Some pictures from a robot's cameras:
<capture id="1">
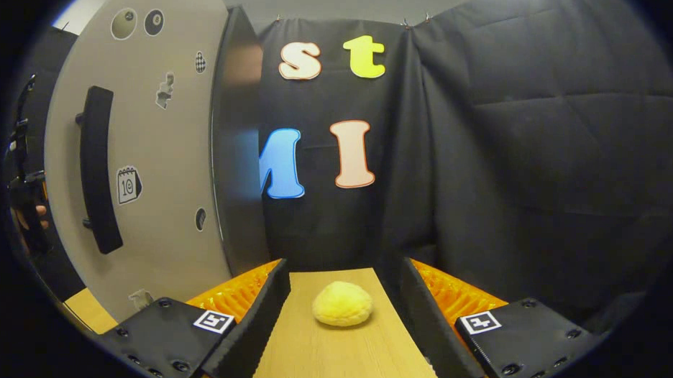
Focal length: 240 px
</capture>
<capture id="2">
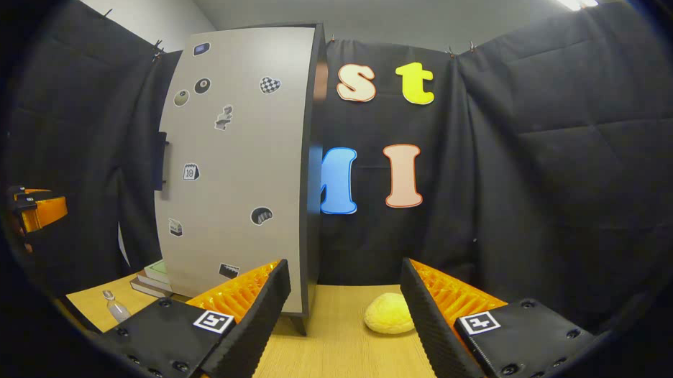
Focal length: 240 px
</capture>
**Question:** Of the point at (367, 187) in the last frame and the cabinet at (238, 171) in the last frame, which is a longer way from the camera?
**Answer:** The point at (367, 187) in the last frame sits farther back.

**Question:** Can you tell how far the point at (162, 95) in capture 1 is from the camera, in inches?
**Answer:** 9.2 inches or so.

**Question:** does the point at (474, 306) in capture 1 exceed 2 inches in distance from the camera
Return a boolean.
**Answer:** True

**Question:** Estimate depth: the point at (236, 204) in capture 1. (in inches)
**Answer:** Approximately 20.1 inches.

